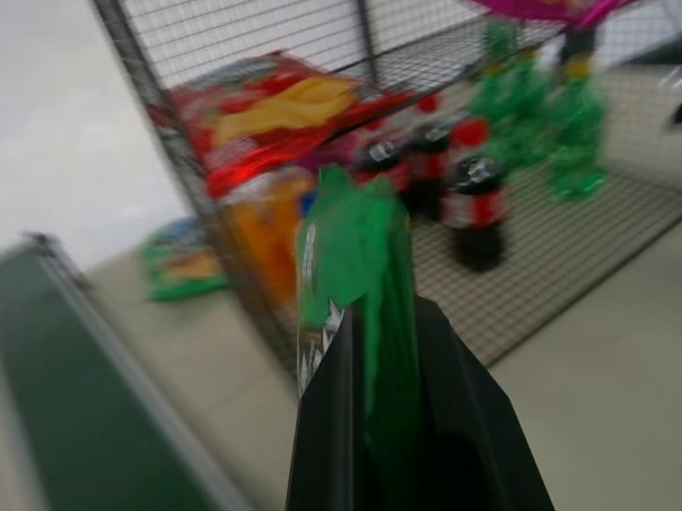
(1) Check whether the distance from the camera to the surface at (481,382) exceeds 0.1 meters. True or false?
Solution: False
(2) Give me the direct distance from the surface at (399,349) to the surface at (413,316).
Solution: Roughly 0.009 meters
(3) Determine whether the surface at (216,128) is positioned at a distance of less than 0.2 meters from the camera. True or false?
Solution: False
